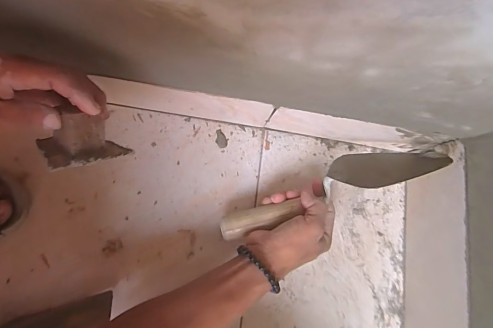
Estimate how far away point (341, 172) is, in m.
0.373
